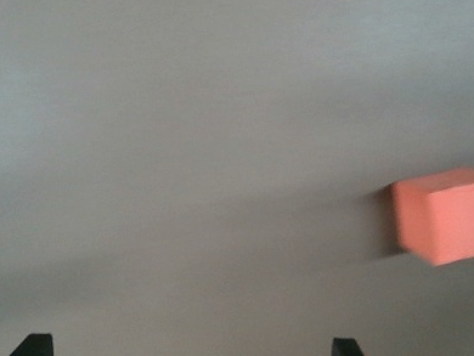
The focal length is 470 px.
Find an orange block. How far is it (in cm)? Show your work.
Pixel: (451, 215)
Endpoints: (446, 171), (459, 259)
Size in pixels = sqrt((459 - 446)^2 + (259 - 171)^2) = 89 px
Real size: about 7.5 cm
Depth = focal length * real size / size in pixels = 470 * 7.5 / 89 = 39.6 cm
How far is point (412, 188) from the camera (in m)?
0.39
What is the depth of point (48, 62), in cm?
38.2
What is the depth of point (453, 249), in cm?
37.2
